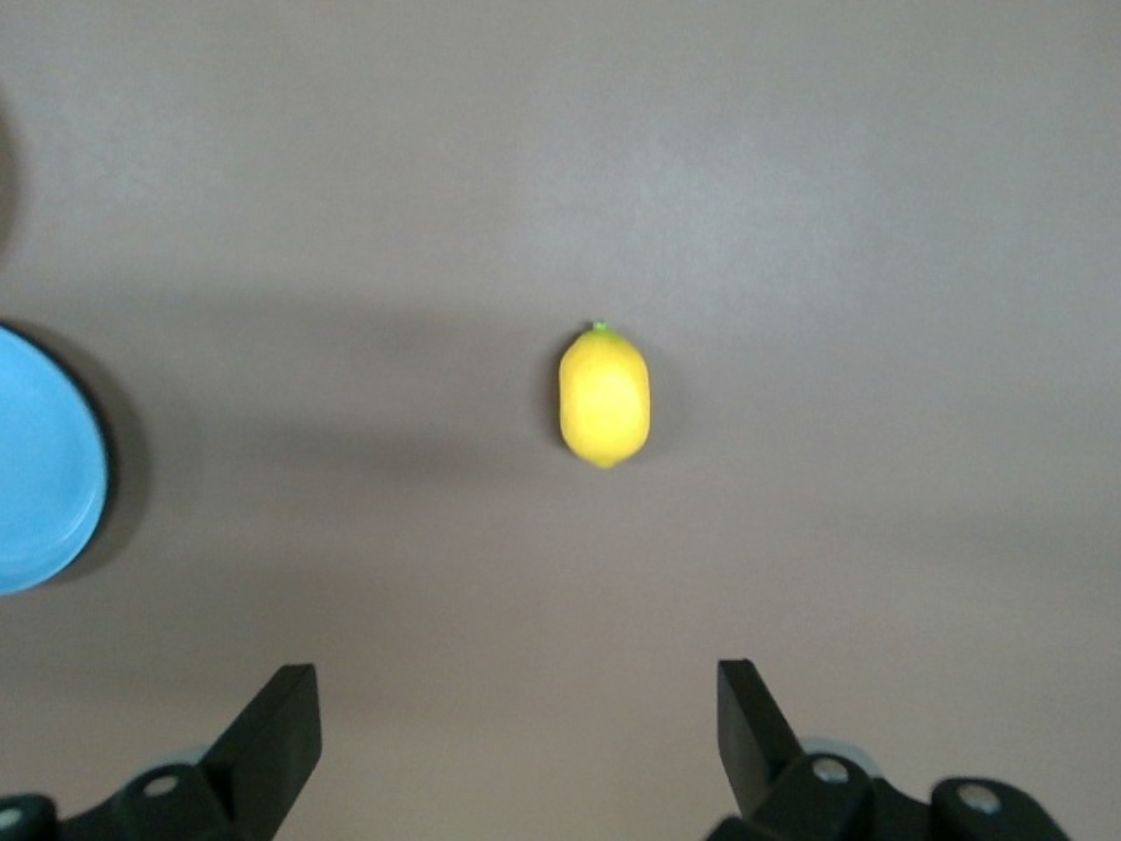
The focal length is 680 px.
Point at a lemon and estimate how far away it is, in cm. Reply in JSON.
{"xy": [605, 381], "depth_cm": 40.4}
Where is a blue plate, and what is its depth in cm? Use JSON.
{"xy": [53, 445], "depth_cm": 46.6}
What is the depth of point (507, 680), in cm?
51.7
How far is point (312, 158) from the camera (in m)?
0.432
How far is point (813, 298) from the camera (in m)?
0.454
